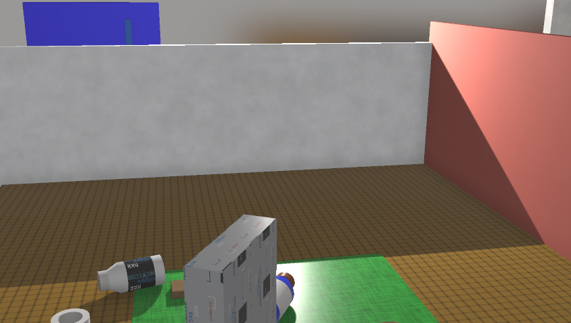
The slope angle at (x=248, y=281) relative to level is 90 deg.
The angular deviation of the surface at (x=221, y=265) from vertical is 90 deg.
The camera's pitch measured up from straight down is 74 deg.
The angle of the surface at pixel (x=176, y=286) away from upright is 90 deg.
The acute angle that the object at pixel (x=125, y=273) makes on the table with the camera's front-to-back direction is 64 deg.
